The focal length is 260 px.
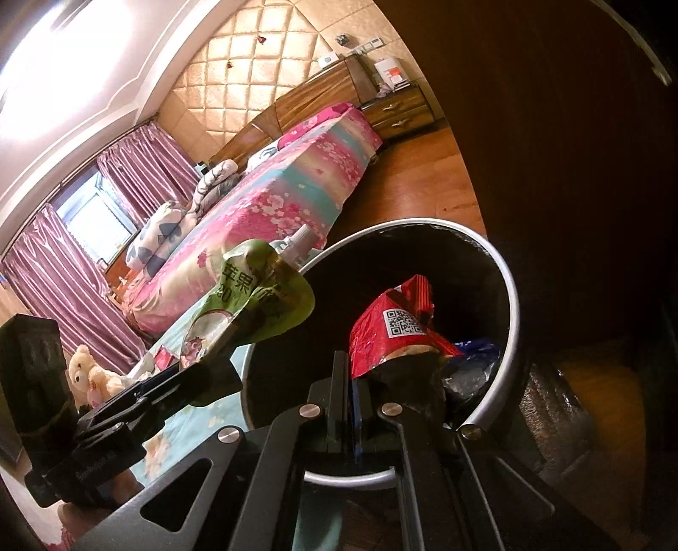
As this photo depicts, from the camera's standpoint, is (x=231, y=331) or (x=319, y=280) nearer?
(x=231, y=331)

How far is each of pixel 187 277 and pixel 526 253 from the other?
3.148ft

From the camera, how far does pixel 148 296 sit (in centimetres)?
115.6

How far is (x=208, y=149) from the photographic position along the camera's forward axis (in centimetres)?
246.3

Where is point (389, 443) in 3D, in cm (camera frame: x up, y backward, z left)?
(-4.6, -6.9, -1.3)

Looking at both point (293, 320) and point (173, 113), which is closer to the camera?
point (293, 320)

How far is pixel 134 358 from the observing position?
1785 millimetres

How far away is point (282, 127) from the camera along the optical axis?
1972mm

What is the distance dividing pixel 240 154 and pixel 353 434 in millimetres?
2829

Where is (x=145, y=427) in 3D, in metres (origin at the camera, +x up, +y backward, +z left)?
(-0.064, -0.085, 0.095)

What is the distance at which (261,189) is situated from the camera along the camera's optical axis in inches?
34.29

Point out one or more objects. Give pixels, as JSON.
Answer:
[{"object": "crinkly red wrapper", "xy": [397, 324]}, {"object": "bin", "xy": [506, 339]}]

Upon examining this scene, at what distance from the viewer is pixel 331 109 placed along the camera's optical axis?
1532 mm

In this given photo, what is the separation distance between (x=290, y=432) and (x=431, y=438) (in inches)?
1.62

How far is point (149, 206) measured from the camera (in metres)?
2.201

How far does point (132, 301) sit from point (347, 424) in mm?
2168

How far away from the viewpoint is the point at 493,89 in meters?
0.165

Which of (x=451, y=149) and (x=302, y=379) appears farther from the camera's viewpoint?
(x=451, y=149)
